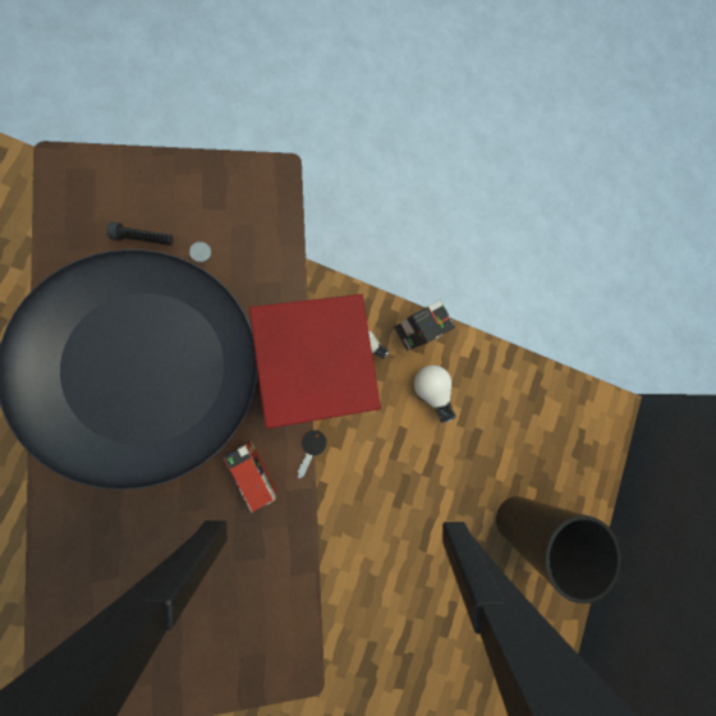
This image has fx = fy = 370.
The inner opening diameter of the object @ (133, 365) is 0.197 metres.
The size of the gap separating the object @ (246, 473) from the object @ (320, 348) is 0.036 metres.
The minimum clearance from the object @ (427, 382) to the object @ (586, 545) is 0.101 metres.
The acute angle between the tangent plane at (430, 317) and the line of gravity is 90°.
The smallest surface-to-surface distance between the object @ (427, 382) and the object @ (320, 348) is 0.065 metres.
